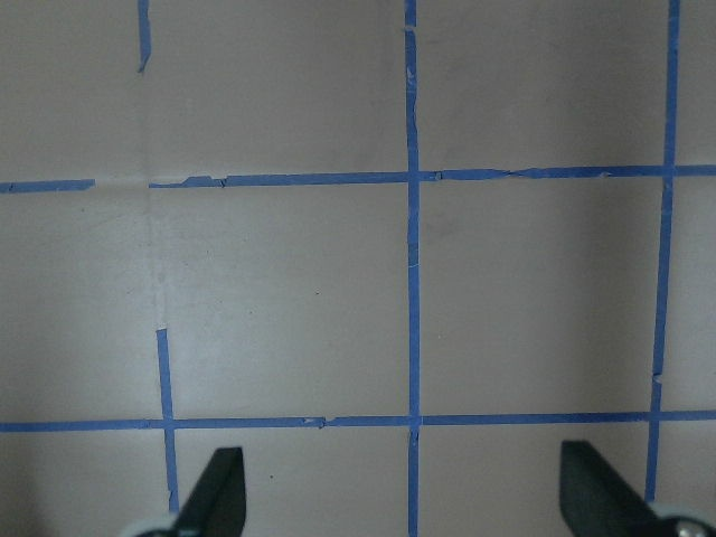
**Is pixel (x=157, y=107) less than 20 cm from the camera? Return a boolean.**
false

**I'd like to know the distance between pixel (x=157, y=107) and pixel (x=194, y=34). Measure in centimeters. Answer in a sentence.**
A string stretched from pixel (x=157, y=107) to pixel (x=194, y=34) would measure 7.6 cm.

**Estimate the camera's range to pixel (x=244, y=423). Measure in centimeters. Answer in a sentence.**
From the lens, pixel (x=244, y=423) is about 52.4 cm away.

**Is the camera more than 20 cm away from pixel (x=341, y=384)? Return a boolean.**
true

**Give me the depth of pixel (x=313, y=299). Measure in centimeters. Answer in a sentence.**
Seen from the camera, pixel (x=313, y=299) lies at a depth of 50.7 cm.

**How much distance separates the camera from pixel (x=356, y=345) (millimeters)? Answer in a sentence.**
Along the camera's viewing axis, pixel (x=356, y=345) is 513 mm out.

